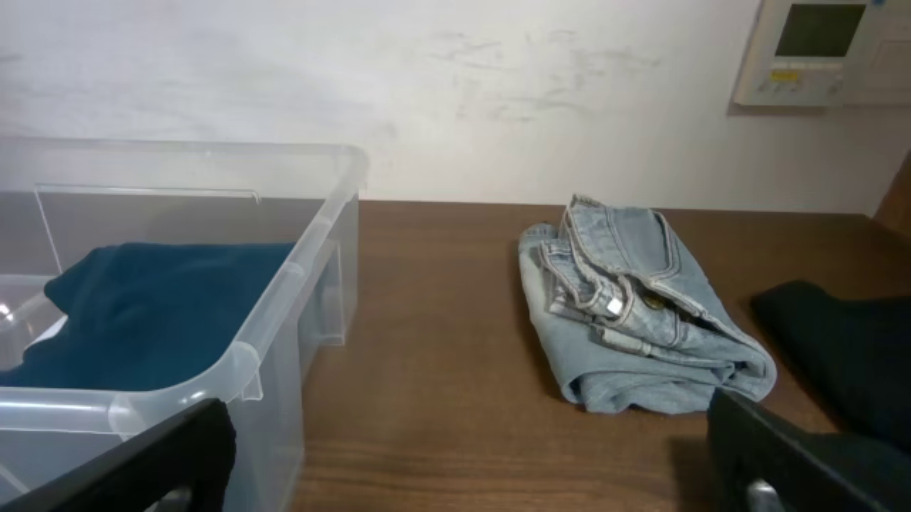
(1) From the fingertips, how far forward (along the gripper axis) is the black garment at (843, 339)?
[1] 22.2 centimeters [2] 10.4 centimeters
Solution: 1
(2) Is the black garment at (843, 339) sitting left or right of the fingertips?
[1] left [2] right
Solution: 2
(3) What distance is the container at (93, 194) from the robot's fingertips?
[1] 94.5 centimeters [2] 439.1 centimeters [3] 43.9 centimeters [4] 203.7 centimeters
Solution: 3
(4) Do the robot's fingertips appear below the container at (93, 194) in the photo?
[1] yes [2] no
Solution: 1
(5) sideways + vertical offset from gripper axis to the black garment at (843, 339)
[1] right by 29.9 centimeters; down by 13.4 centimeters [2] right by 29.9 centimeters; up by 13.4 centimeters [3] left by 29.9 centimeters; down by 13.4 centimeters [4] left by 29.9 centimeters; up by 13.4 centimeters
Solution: 1
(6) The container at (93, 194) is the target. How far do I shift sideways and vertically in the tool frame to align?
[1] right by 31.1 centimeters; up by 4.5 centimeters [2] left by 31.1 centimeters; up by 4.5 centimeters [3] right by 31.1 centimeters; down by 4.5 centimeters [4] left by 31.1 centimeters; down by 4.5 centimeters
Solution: 4
